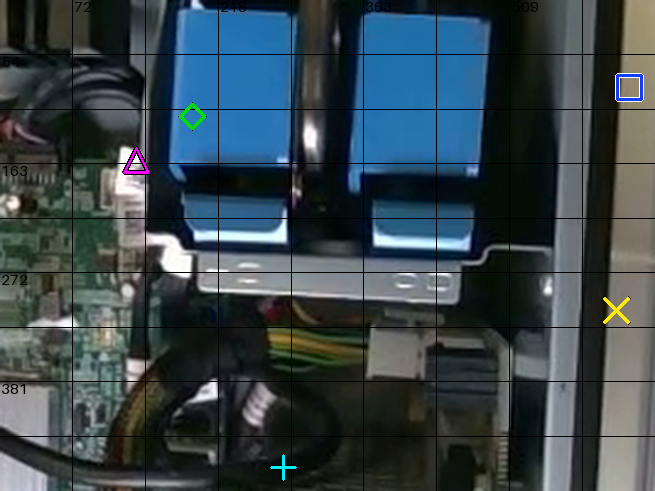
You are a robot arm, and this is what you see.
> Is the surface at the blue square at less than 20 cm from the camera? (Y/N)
N
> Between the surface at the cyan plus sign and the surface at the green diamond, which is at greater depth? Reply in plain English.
The surface at the cyan plus sign.
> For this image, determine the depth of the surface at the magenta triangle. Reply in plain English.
24.6 cm from the camera.
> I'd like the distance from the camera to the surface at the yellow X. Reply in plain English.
The depth is 32.2 cm.
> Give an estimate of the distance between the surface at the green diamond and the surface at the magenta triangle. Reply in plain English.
Just about 8.5 cm.
